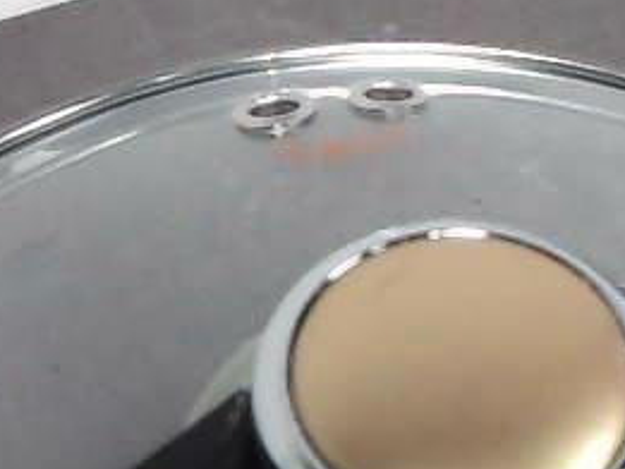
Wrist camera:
Question: How far is the lid near (39,312) from the point at (444,415)? A rough figure will do. Tell me briefly.
Answer: About 0.10m apart.

Question: Which one is more in the foreground, the lid near (39,312) or the point at (338,319)? Tell me briefly.
Answer: The point at (338,319), I think.

Question: In the actual world, the point at (623,84) is how far from the point at (338,319)? A rough figure will do. Tell me briefly.
Answer: Just about 0.11m.

Question: what is distance of the point at (444,415) to the camera
A rough figure will do. Answer in a sentence.
Answer: That's 0.11m.

Question: Check which of the point at (257,178) and the point at (360,254) is farther from the camera. Answer in a sentence.
Answer: The farther one is the point at (257,178).

Question: Where along the depth axis is the point at (41,317), counting from the camera? A rough figure will do. Tell me briefly.
Answer: Approximately 0.18m.

Question: Does the point at (623,84) lie beyond 0.3m of the camera?
Answer: no

